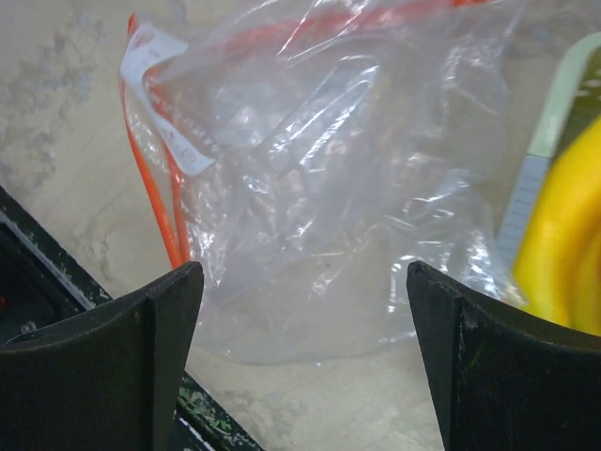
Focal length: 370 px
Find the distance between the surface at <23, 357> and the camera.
5.6 centimetres
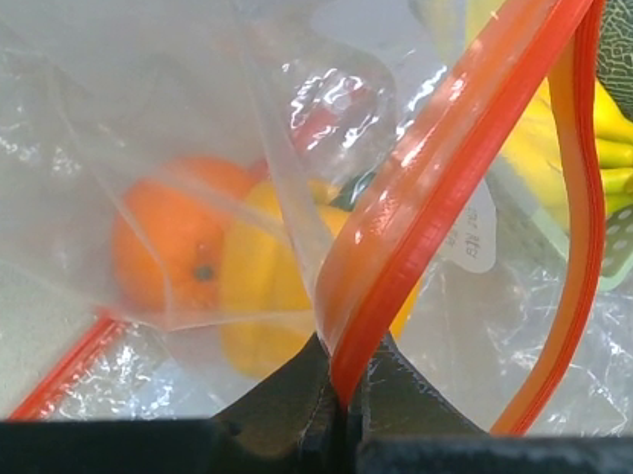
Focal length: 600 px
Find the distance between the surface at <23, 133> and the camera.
30.4 centimetres
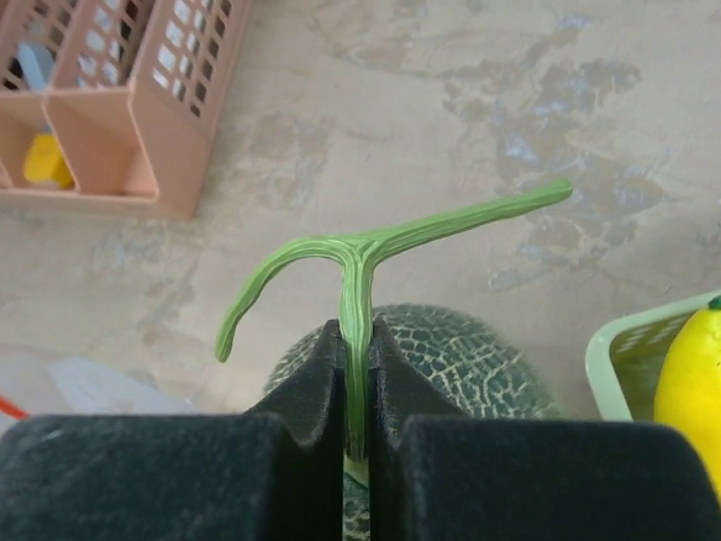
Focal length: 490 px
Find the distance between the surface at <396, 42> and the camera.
37.8 centimetres
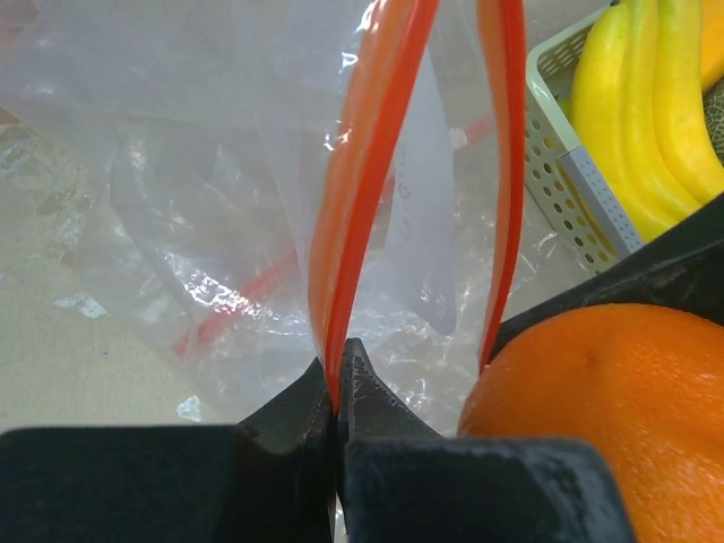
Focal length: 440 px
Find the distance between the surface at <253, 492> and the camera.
4.0 centimetres
